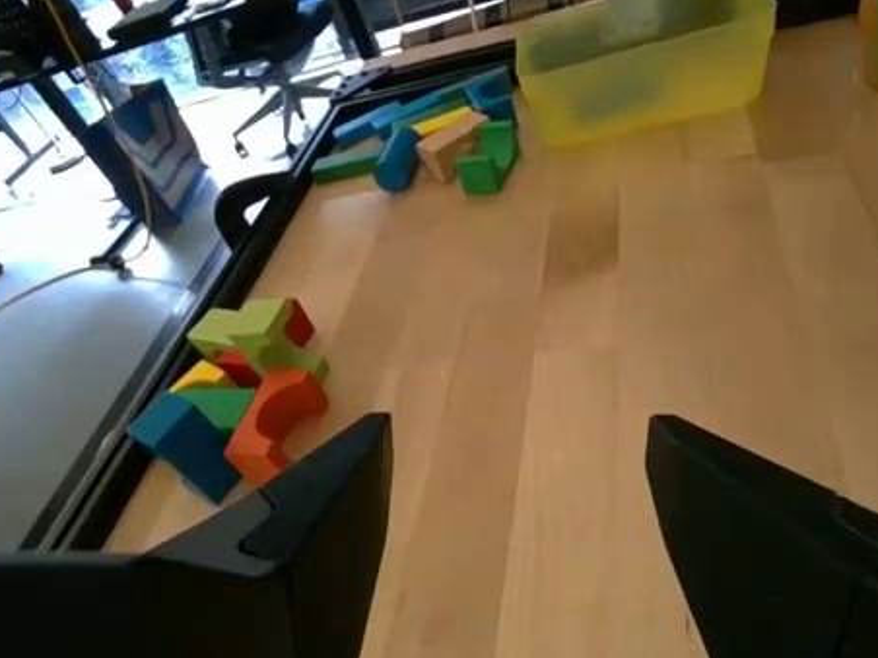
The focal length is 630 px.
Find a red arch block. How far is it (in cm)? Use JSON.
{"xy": [292, 400], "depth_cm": 37.1}
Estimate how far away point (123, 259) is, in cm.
270.9
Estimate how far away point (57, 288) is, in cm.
269.6
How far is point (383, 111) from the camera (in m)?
0.645
